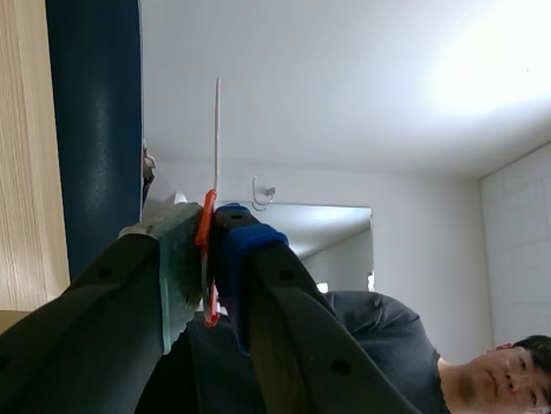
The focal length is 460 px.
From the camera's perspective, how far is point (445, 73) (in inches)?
70.23

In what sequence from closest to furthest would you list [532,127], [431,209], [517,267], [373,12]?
[373,12]
[532,127]
[517,267]
[431,209]

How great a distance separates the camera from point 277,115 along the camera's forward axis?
2192 mm

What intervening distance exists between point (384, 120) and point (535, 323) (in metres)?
1.29

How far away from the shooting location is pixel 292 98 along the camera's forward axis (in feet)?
6.66

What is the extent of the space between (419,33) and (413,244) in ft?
5.01

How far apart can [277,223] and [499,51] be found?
1.71m

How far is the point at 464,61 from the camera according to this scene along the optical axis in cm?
169.9

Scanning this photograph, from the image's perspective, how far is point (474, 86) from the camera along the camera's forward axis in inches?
73.29

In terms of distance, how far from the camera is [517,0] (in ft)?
4.53

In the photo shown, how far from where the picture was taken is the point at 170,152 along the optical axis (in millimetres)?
2700

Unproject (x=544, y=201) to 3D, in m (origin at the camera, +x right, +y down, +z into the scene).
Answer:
(1.334, -0.029, 2.339)

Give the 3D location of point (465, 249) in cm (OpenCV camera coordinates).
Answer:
(113.1, 25.4, 280.3)

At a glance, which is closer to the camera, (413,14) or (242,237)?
(242,237)

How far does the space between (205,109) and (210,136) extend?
300 mm

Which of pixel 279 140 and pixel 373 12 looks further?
pixel 279 140

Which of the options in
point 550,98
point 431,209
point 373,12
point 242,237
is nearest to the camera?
point 242,237

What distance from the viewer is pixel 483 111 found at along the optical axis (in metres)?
2.06

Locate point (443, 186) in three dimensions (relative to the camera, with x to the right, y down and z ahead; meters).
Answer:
(1.025, -0.123, 2.881)

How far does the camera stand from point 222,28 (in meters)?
1.57

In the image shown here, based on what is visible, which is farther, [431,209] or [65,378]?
[431,209]

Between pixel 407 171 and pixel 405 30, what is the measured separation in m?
1.41

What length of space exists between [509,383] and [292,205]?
1.95 m
